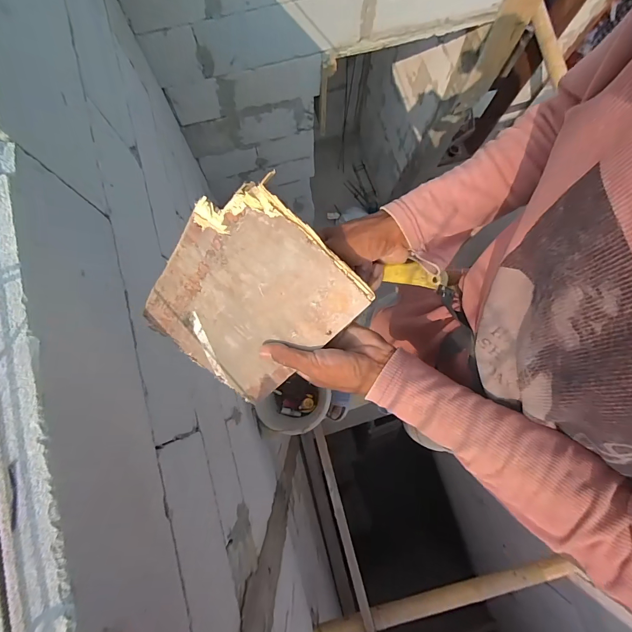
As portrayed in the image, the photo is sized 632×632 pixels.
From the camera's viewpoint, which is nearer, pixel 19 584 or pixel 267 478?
pixel 19 584

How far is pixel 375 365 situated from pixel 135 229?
637 mm

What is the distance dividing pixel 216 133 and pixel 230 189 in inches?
13.55

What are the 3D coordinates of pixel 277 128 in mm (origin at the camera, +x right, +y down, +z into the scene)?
(-173, -842, 1567)

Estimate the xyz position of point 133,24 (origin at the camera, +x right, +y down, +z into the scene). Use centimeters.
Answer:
(-52.7, -84.3, 100.6)

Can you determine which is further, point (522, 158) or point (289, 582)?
point (289, 582)

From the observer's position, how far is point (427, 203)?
1.143 feet

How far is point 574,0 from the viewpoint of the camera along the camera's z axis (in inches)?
65.03

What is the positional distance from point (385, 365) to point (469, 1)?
1.527 meters

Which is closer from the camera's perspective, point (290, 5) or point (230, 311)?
point (230, 311)

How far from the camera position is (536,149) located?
327 mm

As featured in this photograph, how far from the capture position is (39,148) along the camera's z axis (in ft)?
1.339

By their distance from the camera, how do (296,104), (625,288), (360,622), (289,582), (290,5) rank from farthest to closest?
(289,582) > (296,104) > (360,622) > (290,5) > (625,288)

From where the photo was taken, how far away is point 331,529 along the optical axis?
2290 mm

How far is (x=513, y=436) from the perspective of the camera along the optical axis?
30.8 cm

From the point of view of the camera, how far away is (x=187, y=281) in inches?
14.78

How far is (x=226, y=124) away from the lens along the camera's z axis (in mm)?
1474

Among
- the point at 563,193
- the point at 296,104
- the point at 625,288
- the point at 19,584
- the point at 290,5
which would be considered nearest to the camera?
the point at 625,288

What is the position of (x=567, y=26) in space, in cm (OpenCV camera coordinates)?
(128.4, -147.9, 177.9)

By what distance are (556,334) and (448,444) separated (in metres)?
0.145

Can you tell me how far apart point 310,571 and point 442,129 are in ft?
8.104

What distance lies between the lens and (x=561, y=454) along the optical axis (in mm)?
299

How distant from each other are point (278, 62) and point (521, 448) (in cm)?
145.4
